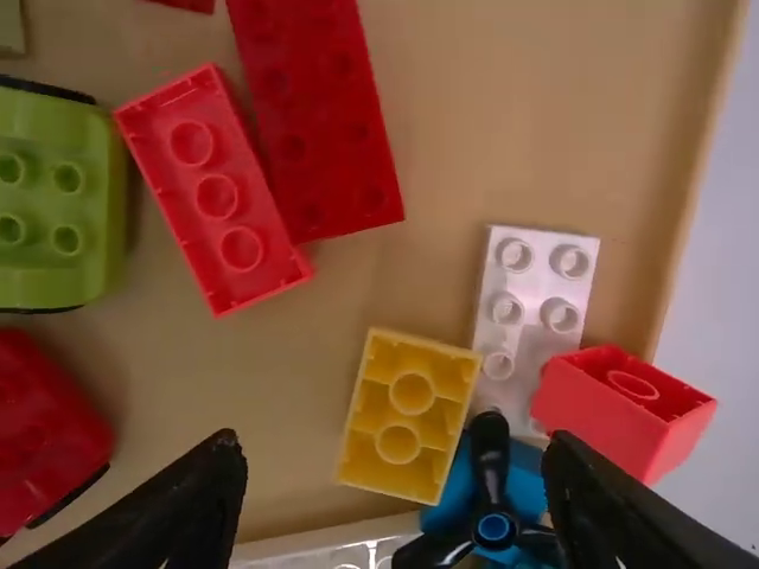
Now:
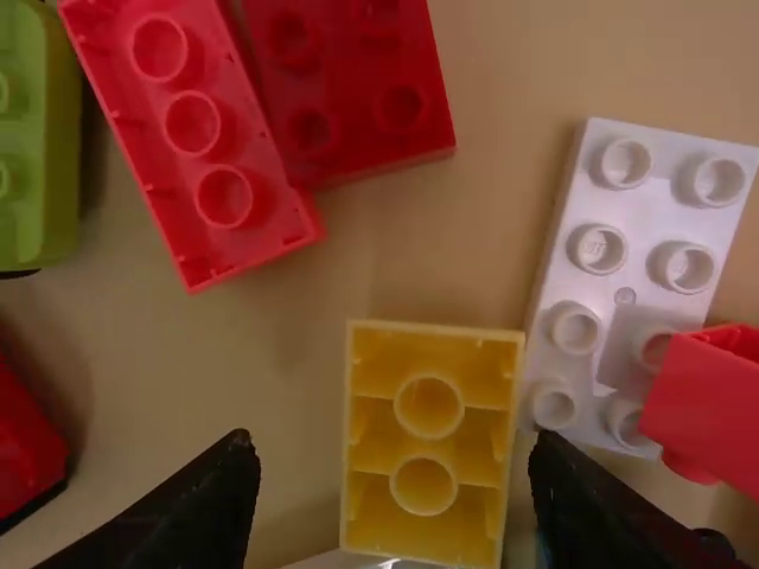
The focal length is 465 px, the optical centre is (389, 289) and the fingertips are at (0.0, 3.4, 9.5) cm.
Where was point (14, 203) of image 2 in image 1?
[85, 256]
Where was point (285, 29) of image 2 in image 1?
[291, 144]
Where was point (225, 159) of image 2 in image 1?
[241, 223]
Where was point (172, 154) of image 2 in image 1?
[200, 219]
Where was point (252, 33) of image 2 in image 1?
[268, 148]
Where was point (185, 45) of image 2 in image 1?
[212, 143]
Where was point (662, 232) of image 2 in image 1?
[544, 296]
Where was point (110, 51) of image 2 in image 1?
[154, 145]
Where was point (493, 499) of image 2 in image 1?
[441, 459]
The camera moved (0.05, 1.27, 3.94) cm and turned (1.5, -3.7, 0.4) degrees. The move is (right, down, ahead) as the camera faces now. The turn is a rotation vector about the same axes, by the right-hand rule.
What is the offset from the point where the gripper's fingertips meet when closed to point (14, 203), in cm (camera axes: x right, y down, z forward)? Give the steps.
Match in image 1: (85, 256)
Lens distortion: small
Without the rotation = (85, 256) rotated by (-1.5, 3.7, -0.4) degrees = (126, 271)
Parallax in x = 126 - 14 = 112 px
Pixels from centre = 126 - 389 = -263 px
Depth = (focal length * move right - pixels from centre * move ahead) / parallax = (465 * 0.05 - (-263) * 3.94) / 112 = (23.25 - (-1036.22)) / 112 = 1059.47 / 112 = 9.5 cm
Right of the camera = (x - centre x) * depth / focal length = (14 - 389) * 9.5 / 465 = -7.7 cm
Down from the camera = (y - centre y) * depth / focal length = (203 - 289) * 9.5 / 465 = -1.8 cm
Offset = (right, down, depth) - fingertips = (-7.7, -1.8, 9.5) - (0.0, 3.4, 9.5) = (-7.7, -5.2, 0.0) cm
Would the fingertips close on that exact spot? no
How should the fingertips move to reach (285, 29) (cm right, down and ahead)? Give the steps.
Match in image 1: (291, 144)
Lens distortion: small
Without the rotation = (291, 144) rotated by (-1.5, 3.7, -0.4) degrees = (322, 159)
Parallax in y = 159 - 29 = 130 px
Pixels from centre = 159 - 289 = -130 px
Depth = (focal length * move down - pixels from centre * move ahead) / parallax = (465 * 1.27 - (-130) * 3.94) / 130 = (590.55 - (-512.2)) / 130 = 1102.75 / 130 = 8.5 cm
Right of the camera = (x - centre x) * depth / focal length = (285 - 389) * 8.5 / 465 = -1.9 cm
Down from the camera = (y - centre y) * depth / focal length = (29 - 289) * 8.5 / 465 = -4.8 cm
Offset = (right, down, depth) - fingertips = (-1.9, -4.8, 8.5) - (0.0, 3.4, 9.5) = (-1.9, -8.2, -1.0) cm
Would the fingertips close on that exact spot? no
